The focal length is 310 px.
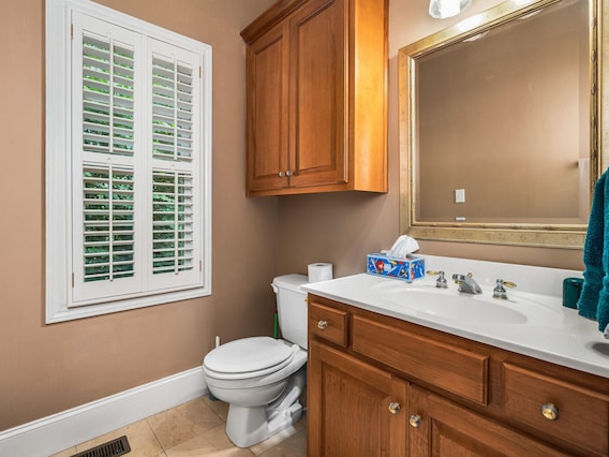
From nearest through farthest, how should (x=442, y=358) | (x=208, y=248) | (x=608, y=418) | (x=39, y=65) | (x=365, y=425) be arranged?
(x=608, y=418) < (x=442, y=358) < (x=365, y=425) < (x=39, y=65) < (x=208, y=248)

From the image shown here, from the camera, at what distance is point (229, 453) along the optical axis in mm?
1523

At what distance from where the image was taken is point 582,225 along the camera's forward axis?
1.07m

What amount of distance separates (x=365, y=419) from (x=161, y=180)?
159 cm

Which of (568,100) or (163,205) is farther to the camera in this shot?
(163,205)

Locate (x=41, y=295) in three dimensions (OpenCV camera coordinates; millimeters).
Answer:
(-1258, 320, 1493)

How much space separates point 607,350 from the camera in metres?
0.68

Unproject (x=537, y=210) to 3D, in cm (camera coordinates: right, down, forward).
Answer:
(86, -7, 117)

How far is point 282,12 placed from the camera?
1775 mm

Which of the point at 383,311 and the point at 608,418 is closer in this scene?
the point at 608,418

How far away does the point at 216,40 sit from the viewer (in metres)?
2.03

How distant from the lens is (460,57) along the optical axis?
1.37 m

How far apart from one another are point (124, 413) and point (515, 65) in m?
2.48

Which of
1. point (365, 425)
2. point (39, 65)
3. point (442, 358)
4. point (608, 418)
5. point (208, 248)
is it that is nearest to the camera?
point (608, 418)

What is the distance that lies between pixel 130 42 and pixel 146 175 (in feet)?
2.32

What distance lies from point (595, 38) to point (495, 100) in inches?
12.5

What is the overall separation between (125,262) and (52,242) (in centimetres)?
33

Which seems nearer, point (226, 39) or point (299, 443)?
point (299, 443)

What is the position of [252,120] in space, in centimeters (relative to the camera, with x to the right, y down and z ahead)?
(-35, -72, 209)

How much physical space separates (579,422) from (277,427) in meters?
1.42

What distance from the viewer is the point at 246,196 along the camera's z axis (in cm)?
221

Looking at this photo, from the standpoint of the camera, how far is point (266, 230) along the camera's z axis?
233cm

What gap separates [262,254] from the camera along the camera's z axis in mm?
2316
